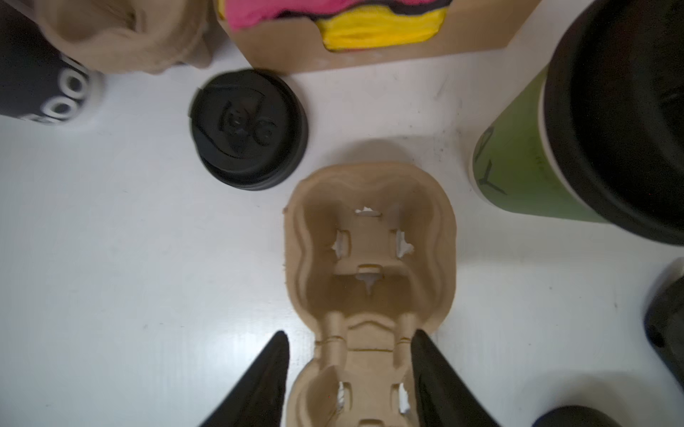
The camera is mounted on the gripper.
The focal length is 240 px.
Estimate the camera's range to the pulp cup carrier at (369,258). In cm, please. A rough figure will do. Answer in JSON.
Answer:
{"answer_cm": 19}
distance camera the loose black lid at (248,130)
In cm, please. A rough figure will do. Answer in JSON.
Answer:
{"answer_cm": 17}
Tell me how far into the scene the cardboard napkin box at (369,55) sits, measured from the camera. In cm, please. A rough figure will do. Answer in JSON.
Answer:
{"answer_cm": 18}
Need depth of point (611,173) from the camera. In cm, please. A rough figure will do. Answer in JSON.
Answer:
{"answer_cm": 8}
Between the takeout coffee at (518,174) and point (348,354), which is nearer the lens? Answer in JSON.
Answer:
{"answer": "takeout coffee at (518,174)"}
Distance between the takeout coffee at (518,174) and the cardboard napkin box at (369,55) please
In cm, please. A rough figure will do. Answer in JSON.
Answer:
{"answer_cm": 13}
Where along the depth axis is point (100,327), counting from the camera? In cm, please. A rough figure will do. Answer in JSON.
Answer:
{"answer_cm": 20}
